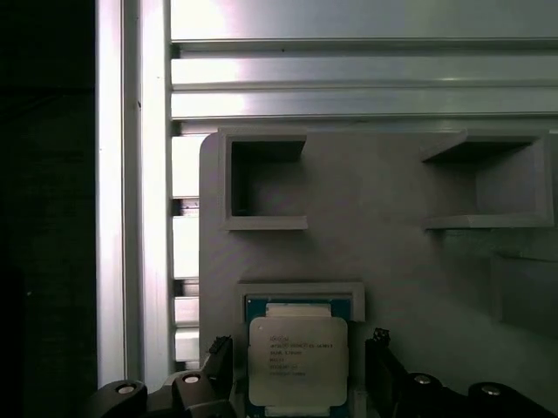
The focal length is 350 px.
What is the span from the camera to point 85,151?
3.296 ft

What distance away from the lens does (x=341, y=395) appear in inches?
5.83

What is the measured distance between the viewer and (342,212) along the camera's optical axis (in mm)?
167

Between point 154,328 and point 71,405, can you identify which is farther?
point 71,405

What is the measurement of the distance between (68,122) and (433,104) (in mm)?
1102

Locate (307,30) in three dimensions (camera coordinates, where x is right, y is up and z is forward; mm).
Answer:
(15, 94, 177)

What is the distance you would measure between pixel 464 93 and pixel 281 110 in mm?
96

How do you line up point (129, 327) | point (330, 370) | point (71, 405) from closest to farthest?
point (330, 370) < point (129, 327) < point (71, 405)

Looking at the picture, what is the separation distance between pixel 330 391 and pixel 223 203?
3.68 inches

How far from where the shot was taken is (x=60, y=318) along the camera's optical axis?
985 mm

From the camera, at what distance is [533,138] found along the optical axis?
0.131 metres

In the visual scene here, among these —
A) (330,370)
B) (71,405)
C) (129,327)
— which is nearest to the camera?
(330,370)

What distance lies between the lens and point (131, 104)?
6.84 inches

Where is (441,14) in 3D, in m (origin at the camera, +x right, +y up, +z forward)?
(0.085, 0.104, 0.178)

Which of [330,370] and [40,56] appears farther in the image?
[40,56]

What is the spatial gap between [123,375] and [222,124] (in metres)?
0.134

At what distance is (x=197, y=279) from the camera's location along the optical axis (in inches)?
6.73

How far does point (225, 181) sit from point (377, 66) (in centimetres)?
10.8

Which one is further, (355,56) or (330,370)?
(355,56)

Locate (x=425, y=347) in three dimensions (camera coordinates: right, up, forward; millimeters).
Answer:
(71, -64, 165)

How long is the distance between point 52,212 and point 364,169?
1085 mm

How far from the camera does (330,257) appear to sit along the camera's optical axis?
166 millimetres

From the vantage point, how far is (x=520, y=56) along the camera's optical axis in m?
0.180
